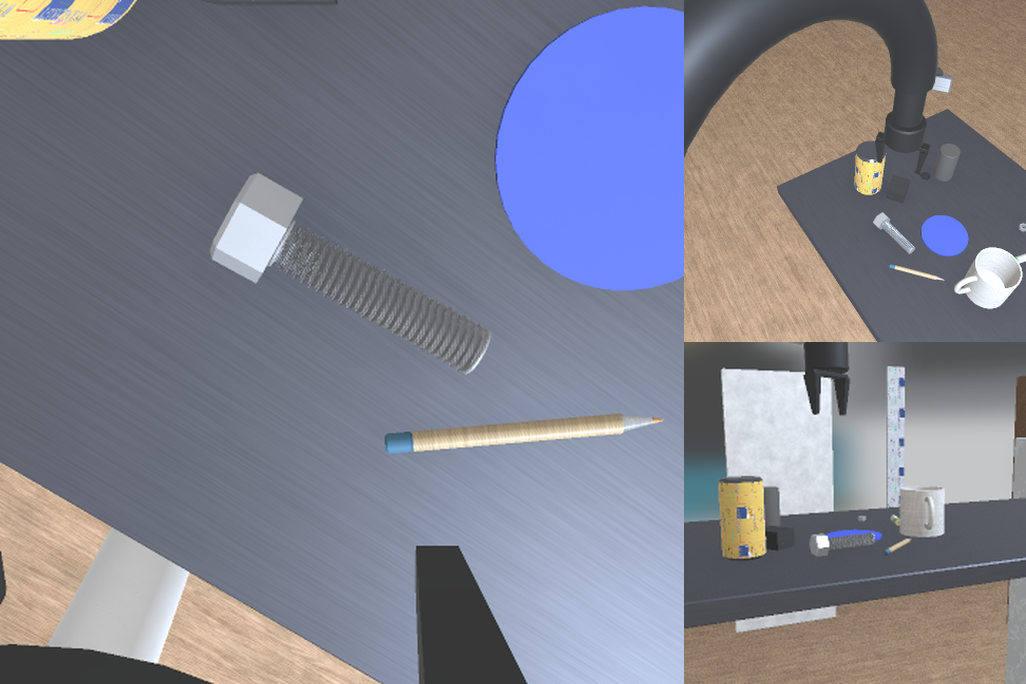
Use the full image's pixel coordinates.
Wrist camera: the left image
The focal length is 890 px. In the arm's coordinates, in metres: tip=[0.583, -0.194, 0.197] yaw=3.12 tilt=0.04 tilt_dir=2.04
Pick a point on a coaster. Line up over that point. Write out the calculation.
Coaster: at (634, 148)
Spot straight below the gripper: (304, 267)
Error right in the image ≈ 0.120 m
Error up in the image ≈ 0.040 m
Image right, in the arm's axes = (cos(yaw), sin(yaw)) = (cos(3.12), sin(3.12)) = (-1.000, 0.022)
Image up, in the arm's axes = (-sin(yaw), cos(yaw)) = (-0.022, -1.000)
Move = error right × image right + error up × image up = 0.120 × (-1.000, 0.022) + 0.040 × (-0.022, -1.000) = (-0.121, -0.037) m
Goal = tip + move = (0.583, -0.194) + (-0.121, -0.037) = (0.462, -0.231) m
Length of the move = √((-0.121)² + (-0.037)²) = 0.127 m
Already lined up (within 0.02 m)? 0.127 ≥ 0.02, so no
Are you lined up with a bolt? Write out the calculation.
Bolt: at (339, 275)
Spot straight below the gripper: (304, 267)
Error right in the image ≈ 0.012 m
Error up in the image ≈ -0.003 m
Image right, in the arm's axes = (cos(yaw), sin(yaw)) = (cos(3.12), sin(3.12)) = (-1.000, 0.022)
Image up, in the arm's axes = (-sin(yaw), cos(yaw)) = (-0.022, -1.000)
Move = error right × image right + error up × image up = 0.012 × (-1.000, 0.022) + (-0.003) × (-0.022, -1.000) = (-0.012, 0.003) m
Goal = tip + move = (0.583, -0.194) + (-0.012, 0.003) = (0.571, -0.191) m
Length of the move = √((-0.012)² + 0.003²) = 0.012 m
Lined up (within 0.02 m)? 0.012 < 0.02, so yes
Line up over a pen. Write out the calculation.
Pen: at (513, 432)
Spot straight below the gripper: (304, 267)
Error right in the image ≈ 0.080 m
Error up in the image ≈ -0.071 m
Image right, in the arm's axes = (cos(yaw), sin(yaw)) = (cos(3.12), sin(3.12)) = (-1.000, 0.022)
Image up, in the arm's axes = (-sin(yaw), cos(yaw)) = (-0.022, -1.000)
Move = error right × image right + error up × image up = 0.080 × (-1.000, 0.022) + (-0.071) × (-0.022, -1.000) = (-0.078, 0.073) m
Goal = tip + move = (0.583, -0.194) + (-0.078, 0.073) = (0.505, -0.121) m
Length of the move = √((-0.078)² + 0.073²) = 0.107 m
Already lined up (within 0.02 m)? 0.107 ≥ 0.02, so no
